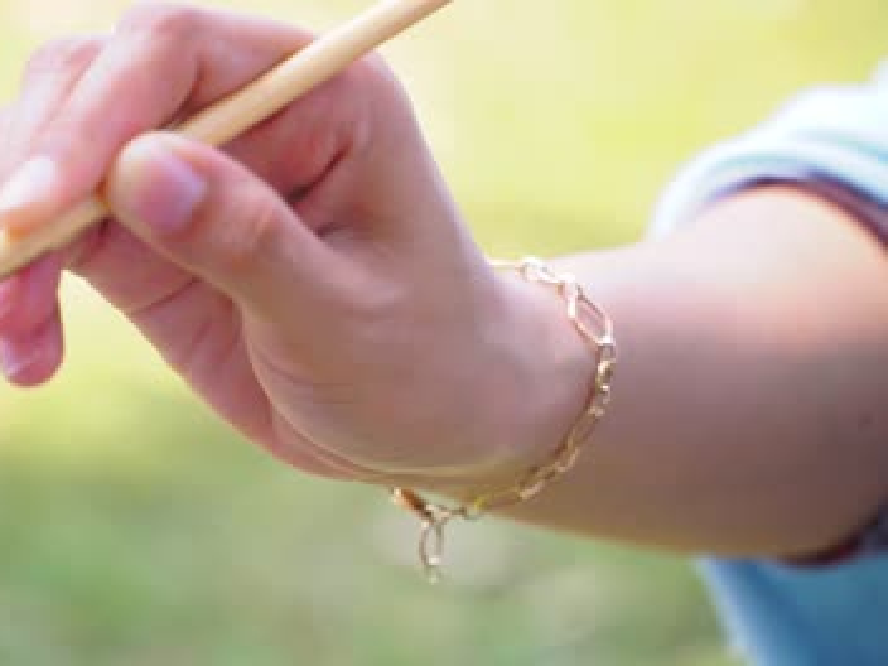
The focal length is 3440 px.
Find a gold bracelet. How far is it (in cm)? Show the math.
Location: (568, 445)
Edge pixels: (430, 581), (599, 306)
Span in the image = √((599 - 430)² + (581 - 306)²) = 323 px
Real span ≈ 7.2 cm
Depth = focal length · real span / span in the image = 3440 · 7.2 / 323 = 76.7 cm
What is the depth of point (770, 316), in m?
0.850
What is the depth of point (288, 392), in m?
0.698
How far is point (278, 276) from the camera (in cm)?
65.2
